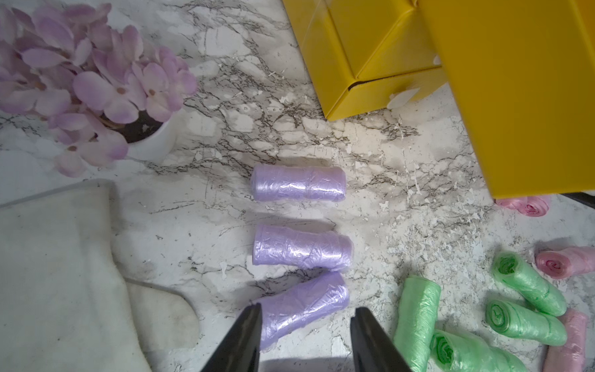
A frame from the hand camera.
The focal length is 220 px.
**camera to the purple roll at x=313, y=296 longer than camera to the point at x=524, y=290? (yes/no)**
No

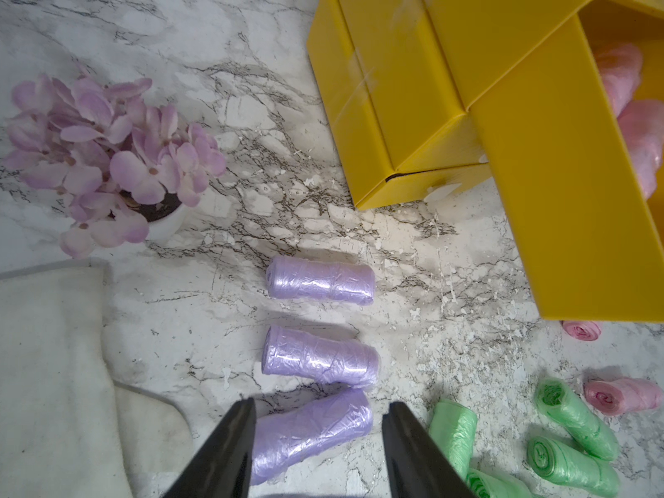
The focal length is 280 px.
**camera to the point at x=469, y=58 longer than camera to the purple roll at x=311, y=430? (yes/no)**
No

